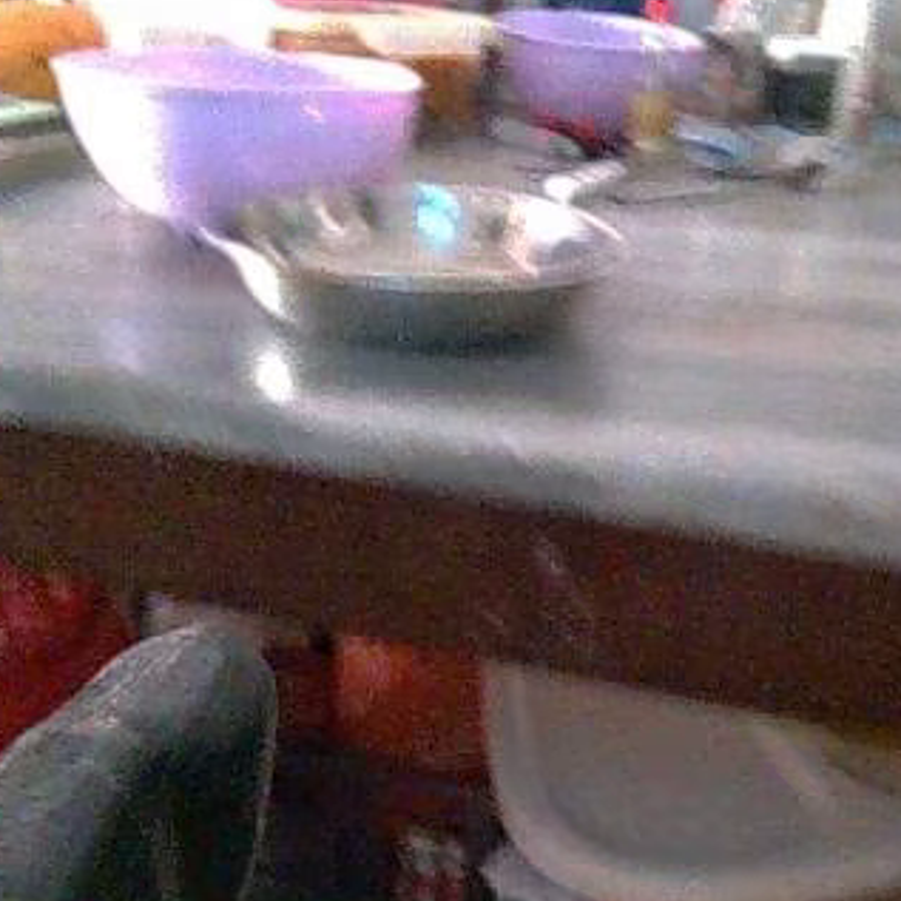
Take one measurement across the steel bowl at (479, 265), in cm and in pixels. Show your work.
True size ≈ 12.0 cm
Opposite edges: (237, 265), (612, 265)
Size in the image = 612 − 237 = 375 px
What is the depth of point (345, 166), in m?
0.431
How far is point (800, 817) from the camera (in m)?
0.826
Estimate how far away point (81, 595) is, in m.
0.711
